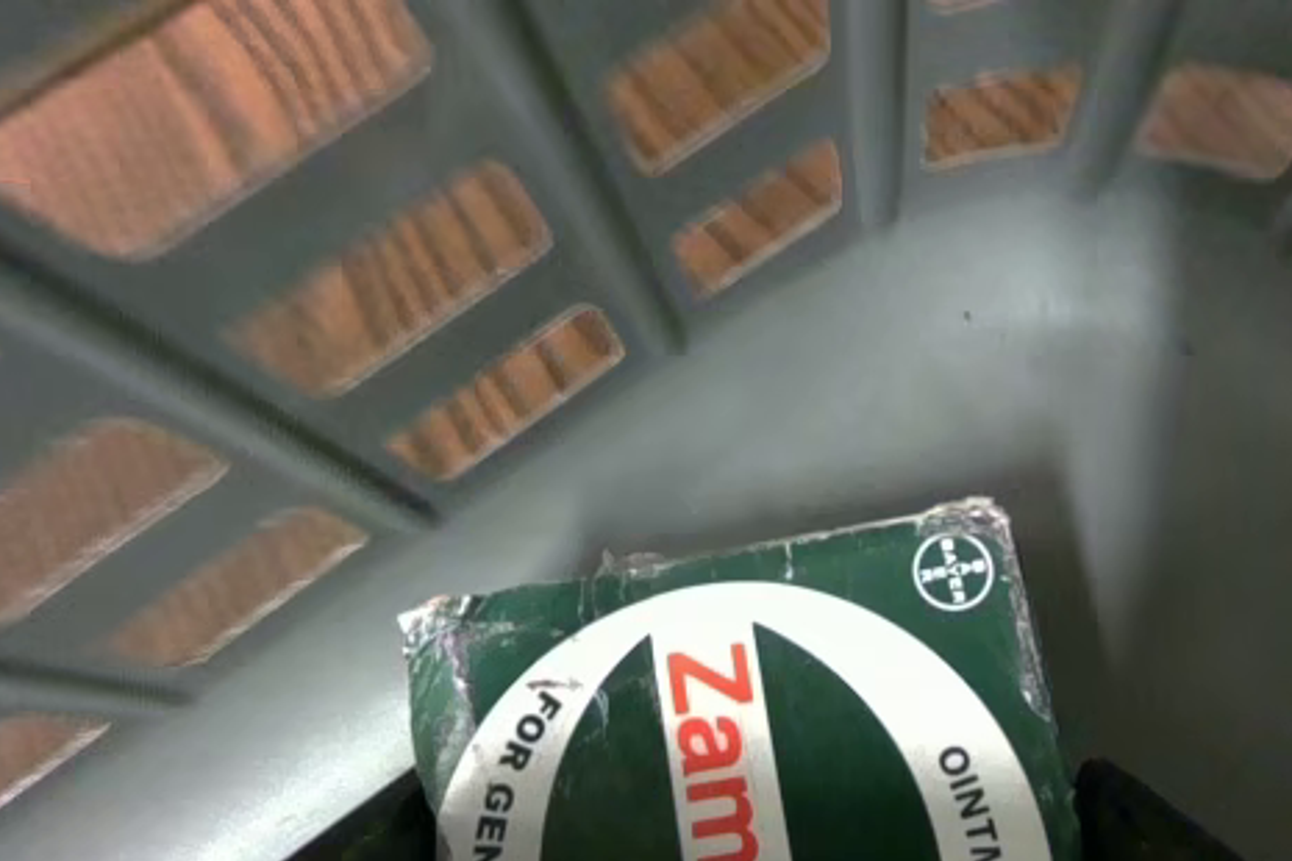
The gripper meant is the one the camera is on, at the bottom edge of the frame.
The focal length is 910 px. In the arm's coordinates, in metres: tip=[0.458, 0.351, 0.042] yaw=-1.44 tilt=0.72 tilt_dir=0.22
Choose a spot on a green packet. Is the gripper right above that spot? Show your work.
Green packet: pixel (737, 759)
Going straight down, the gripper lands at: (739, 819)
Gap right in the image: about 0.002 m
Gap up in the image: about 0.007 m
Image right, in the arm's axes = (cos(yaw), sin(yaw)) = (cos(-1.44), sin(-1.44)) = (0.130, -0.991)
Image up, in the arm's axes = (-sin(yaw), cos(yaw)) = (0.991, 0.130)
Move = gap right * image right + gap up * image up = 0.002 * (0.130, -0.991) + 0.007 * (0.991, 0.130) = (0.007, -0.001) m
New position = tip + move = (0.458, 0.351) + (0.007, -0.001) = (0.465, 0.350) m
Length of the move = sqrt(0.007^2 + (-0.001)^2) = 0.007 m
Lined up (within 0.02 m)? 0.007 < 0.02, so yes
